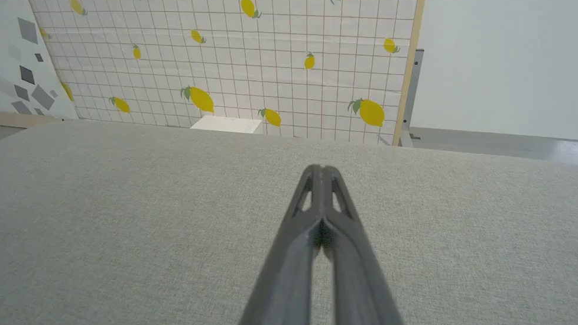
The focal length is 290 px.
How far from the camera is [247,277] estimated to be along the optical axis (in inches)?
10.09

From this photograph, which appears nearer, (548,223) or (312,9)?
(548,223)

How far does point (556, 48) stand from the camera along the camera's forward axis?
0.82m

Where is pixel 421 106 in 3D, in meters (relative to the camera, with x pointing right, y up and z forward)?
(0.491, 0.207, 1.034)

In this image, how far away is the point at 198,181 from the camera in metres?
0.37

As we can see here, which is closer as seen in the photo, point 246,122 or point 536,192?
point 536,192

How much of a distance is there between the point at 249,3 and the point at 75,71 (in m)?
0.76

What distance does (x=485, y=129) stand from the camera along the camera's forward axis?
40.23 inches

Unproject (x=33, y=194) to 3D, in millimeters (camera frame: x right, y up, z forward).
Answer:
(-308, -39, 369)

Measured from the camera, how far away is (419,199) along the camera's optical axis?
0.33 m

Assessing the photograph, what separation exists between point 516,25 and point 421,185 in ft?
2.77

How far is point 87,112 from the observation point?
1.22 m

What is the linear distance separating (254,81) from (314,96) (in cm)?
20.7

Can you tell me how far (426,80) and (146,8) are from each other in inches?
37.57

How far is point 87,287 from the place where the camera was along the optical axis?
258 millimetres

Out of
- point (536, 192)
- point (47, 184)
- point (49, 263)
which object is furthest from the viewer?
point (47, 184)

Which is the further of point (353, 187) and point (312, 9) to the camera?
point (312, 9)

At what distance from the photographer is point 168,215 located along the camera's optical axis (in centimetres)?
32.4

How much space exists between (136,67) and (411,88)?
0.97 metres

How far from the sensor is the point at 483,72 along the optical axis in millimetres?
916

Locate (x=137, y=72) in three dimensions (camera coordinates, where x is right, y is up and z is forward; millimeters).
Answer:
(-538, 320, 1060)

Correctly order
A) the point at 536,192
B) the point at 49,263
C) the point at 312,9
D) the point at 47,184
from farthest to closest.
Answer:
the point at 312,9, the point at 47,184, the point at 536,192, the point at 49,263

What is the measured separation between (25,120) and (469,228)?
1.74 metres
